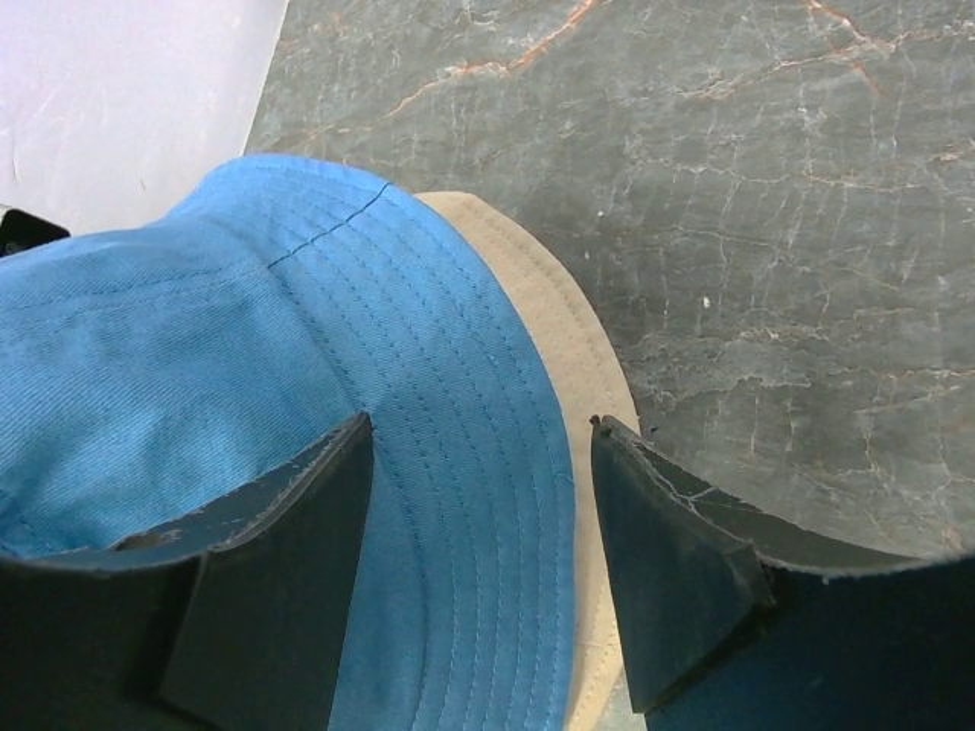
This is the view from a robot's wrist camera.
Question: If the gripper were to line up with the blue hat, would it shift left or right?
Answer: Left

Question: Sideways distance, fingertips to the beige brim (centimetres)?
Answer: 2.8 centimeters to the right

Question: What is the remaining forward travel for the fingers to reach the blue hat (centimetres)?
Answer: 1.3 centimeters

